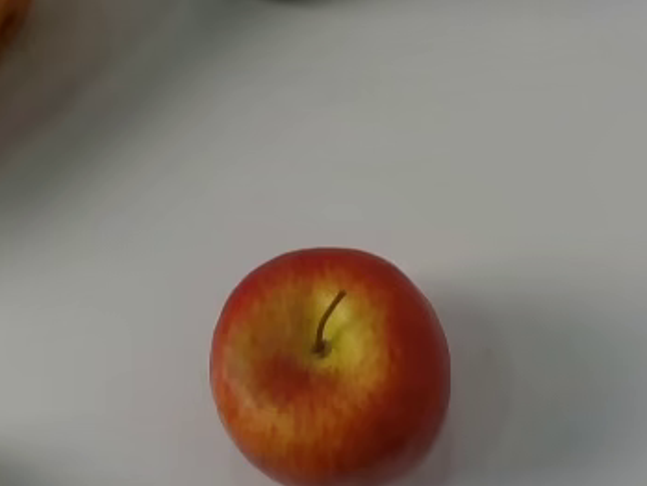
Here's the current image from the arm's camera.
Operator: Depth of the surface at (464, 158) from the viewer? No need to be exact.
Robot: around 44cm
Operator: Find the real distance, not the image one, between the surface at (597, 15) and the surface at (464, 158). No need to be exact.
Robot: around 8cm
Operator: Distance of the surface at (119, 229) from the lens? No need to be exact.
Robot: around 44cm
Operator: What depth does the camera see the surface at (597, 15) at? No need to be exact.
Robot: around 46cm
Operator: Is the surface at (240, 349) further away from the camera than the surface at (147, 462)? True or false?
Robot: false
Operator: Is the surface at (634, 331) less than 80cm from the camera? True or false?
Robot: true
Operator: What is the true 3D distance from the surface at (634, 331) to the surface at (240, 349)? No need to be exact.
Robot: around 15cm
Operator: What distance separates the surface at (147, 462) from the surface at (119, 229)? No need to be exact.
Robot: around 9cm
